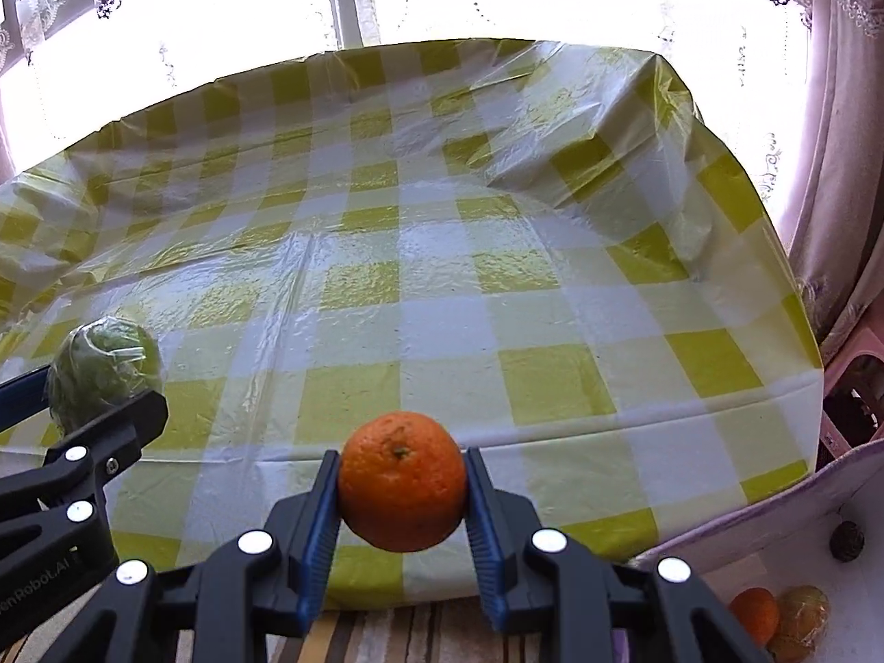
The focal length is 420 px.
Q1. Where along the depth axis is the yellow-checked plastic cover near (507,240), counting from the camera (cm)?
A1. 33cm

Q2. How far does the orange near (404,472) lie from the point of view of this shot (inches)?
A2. 4in

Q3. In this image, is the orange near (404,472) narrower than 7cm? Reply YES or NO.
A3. YES

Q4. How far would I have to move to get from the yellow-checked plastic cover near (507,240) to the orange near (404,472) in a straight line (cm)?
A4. 28cm

